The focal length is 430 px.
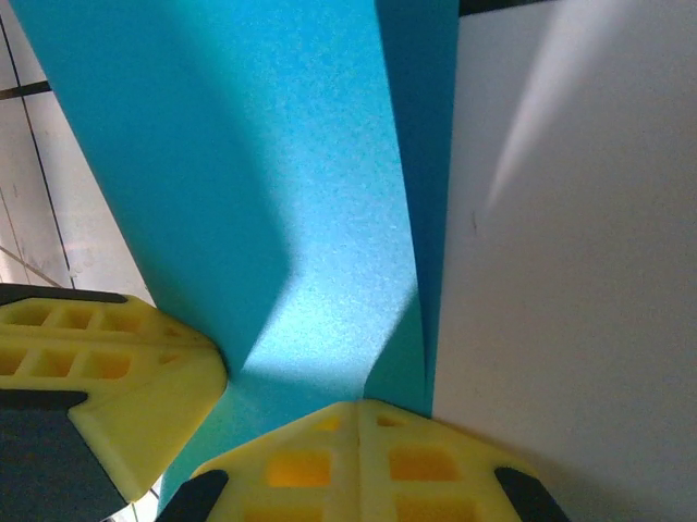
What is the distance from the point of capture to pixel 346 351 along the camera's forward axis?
88 mm

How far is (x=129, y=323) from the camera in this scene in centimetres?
12.9

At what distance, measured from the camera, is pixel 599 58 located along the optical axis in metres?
0.048

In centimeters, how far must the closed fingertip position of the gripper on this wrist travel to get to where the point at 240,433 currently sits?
6.0

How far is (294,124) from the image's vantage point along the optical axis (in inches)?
2.72

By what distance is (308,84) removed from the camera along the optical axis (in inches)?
2.50

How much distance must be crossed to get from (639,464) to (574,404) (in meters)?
0.011

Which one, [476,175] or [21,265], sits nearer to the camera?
[476,175]

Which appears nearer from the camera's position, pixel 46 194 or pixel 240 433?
pixel 240 433

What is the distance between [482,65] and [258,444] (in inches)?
2.64

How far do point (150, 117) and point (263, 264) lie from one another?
3.8cm

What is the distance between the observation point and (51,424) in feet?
0.308

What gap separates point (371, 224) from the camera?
0.230 feet

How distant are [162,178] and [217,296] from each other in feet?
0.105

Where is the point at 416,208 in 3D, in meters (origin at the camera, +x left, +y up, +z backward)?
(-0.010, 0.009, -0.065)

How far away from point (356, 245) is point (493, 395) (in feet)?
0.110

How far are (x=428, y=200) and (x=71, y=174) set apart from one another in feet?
0.552

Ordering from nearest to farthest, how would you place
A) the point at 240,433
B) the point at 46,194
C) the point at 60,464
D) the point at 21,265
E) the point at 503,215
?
the point at 503,215 < the point at 60,464 < the point at 240,433 < the point at 46,194 < the point at 21,265

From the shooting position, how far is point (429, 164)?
0.062 meters

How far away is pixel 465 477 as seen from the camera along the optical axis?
6.1 centimetres

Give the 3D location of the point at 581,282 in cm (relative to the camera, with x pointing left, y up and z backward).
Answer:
(-3.1, -0.2, -5.6)

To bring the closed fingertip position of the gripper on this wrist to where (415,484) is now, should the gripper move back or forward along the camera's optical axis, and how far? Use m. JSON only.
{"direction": "back", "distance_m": 0.033}

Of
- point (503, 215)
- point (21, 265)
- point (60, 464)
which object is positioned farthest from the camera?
point (21, 265)

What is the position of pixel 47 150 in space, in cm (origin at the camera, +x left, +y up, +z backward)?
(13.1, 5.0, -18.5)

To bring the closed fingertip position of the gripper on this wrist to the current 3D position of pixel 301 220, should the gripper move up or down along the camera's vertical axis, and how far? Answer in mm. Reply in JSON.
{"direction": "up", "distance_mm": 43}

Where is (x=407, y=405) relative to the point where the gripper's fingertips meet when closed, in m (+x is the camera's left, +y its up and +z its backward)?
(-0.009, 0.007, 0.010)

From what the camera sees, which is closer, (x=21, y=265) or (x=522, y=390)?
(x=522, y=390)
